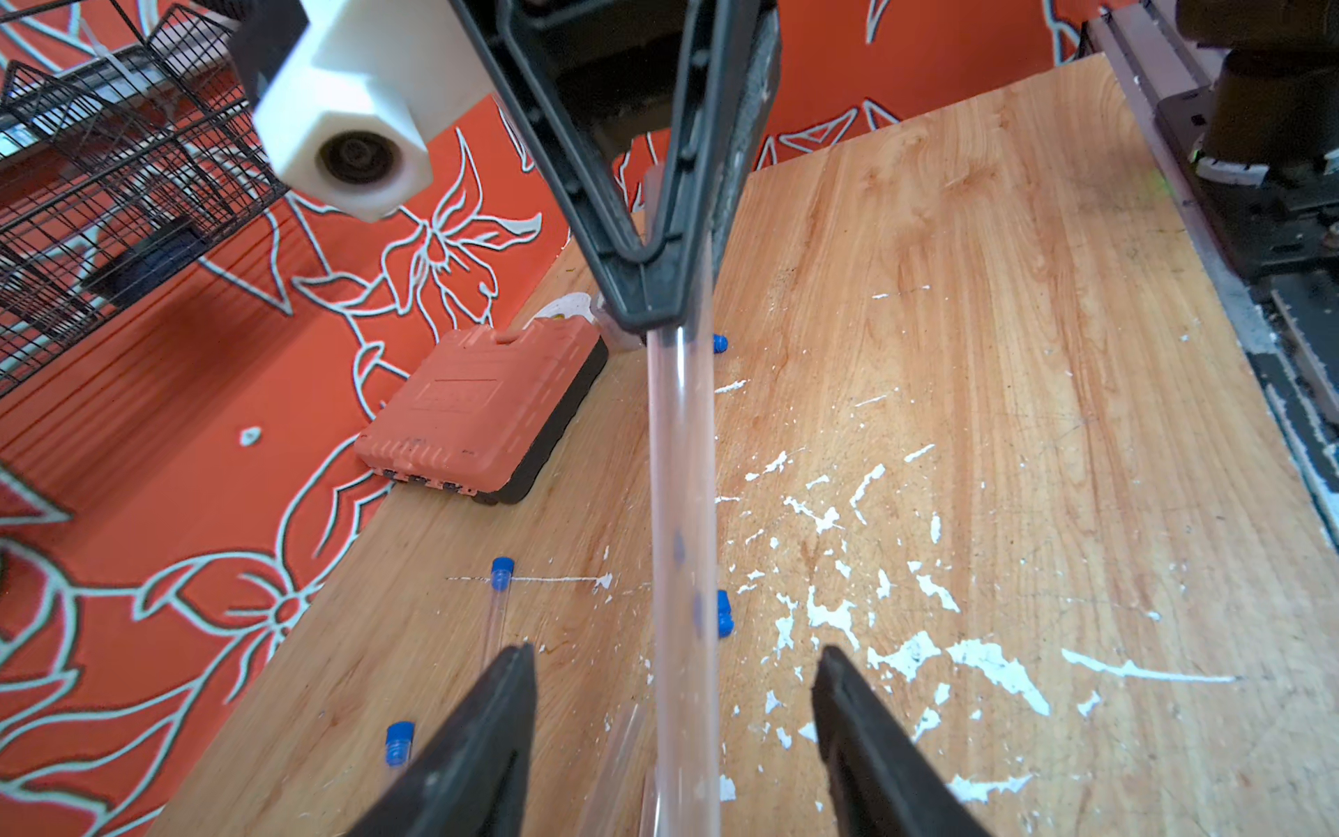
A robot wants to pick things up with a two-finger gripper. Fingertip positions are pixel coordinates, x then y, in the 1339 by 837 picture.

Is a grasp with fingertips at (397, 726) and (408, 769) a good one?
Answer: Yes

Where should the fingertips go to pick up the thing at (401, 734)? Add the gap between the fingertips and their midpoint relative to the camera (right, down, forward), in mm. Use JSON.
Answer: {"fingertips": [[380, 741], [432, 742]], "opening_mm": 53, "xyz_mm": [-185, 214, 318]}

